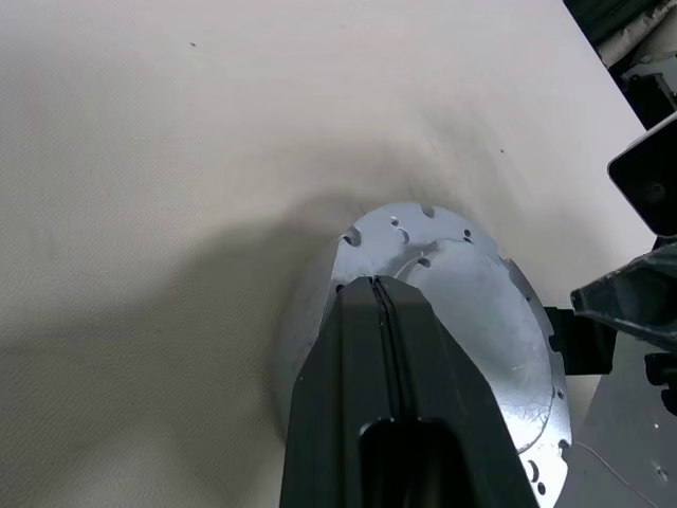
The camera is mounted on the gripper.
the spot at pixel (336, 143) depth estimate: 165 mm
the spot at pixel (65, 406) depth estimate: 86 mm
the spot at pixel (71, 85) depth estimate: 110 mm
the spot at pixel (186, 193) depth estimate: 118 mm
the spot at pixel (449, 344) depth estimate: 68 mm
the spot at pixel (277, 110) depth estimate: 151 mm
